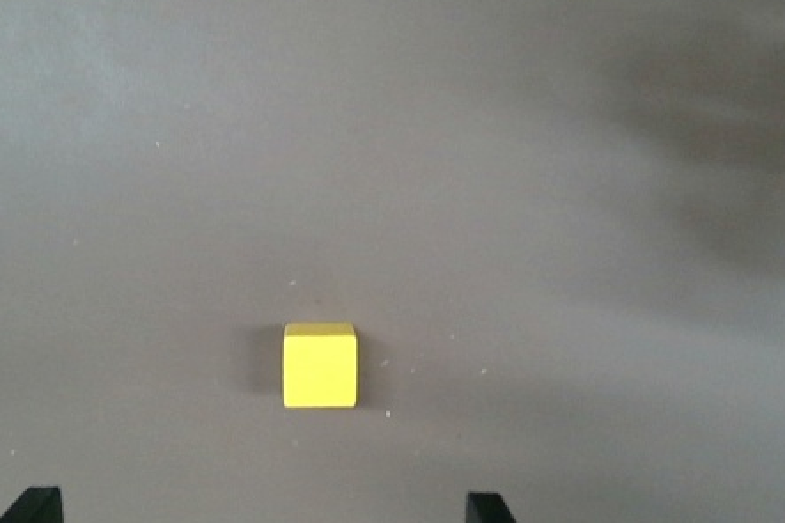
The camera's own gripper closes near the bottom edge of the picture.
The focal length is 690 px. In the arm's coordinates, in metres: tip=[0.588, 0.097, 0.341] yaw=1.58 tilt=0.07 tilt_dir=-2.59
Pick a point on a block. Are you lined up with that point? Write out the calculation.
Block: pixel (321, 350)
Where the gripper would land: (315, 316)
Offset right in the image ≈ 0.006 m
Offset up in the image ≈ -0.016 m
Image right, in the arm's axes = (cos(yaw), sin(yaw)) = (cos(1.58), sin(1.58)) = (-0.009, 1.000)
Image up, in the arm's axes = (-sin(yaw), cos(yaw)) = (-1.000, -0.009)
Move = offset right × image right + offset up × image up = 0.006 × (-0.009, 1.000) + (-0.016) × (-1.000, -0.009) = (0.016, 0.006) m
Target = tip + move = (0.588, 0.097) + (0.016, 0.006) = (0.604, 0.103) m
Length of the move = √(0.016² + 0.006²) = 0.017 m
Lined up (within 0.02 m)? 0.017 < 0.02, so yes
